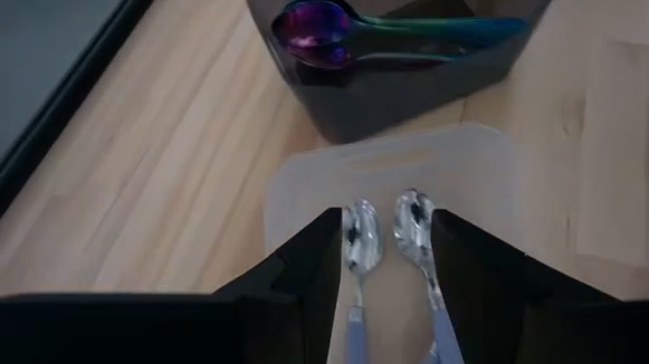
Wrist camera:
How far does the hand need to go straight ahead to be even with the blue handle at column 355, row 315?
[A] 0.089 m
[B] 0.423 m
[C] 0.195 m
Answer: A
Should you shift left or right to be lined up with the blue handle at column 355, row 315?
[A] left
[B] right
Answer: A
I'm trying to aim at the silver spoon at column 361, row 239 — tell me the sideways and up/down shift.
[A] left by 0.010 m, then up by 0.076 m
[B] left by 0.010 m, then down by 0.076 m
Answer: B
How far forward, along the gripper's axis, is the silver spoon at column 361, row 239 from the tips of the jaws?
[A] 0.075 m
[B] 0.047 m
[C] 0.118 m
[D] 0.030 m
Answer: C
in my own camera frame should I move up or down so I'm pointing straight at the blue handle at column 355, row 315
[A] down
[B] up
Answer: A
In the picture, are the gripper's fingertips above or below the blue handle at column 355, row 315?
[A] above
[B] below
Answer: A
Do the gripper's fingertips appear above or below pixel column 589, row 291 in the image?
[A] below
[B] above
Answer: B
